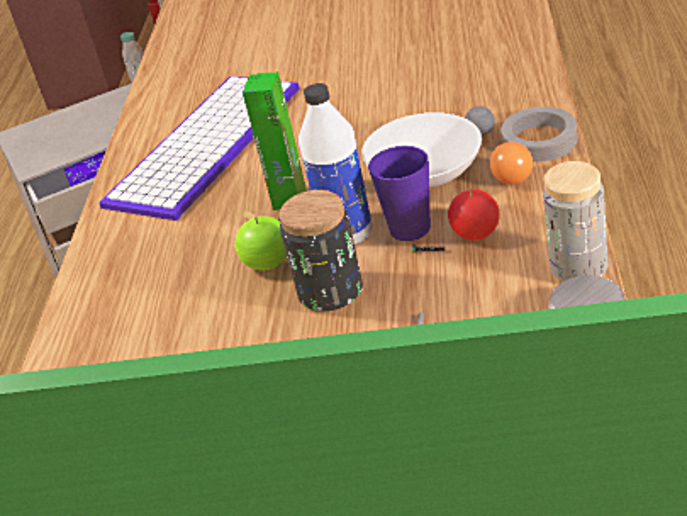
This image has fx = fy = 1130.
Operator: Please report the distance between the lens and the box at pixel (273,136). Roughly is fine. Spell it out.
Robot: One hundred forty-seven centimetres
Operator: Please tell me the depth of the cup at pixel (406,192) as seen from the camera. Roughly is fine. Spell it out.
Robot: One hundred thirty-eight centimetres
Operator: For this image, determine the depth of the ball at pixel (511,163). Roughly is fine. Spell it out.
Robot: One hundred forty-five centimetres
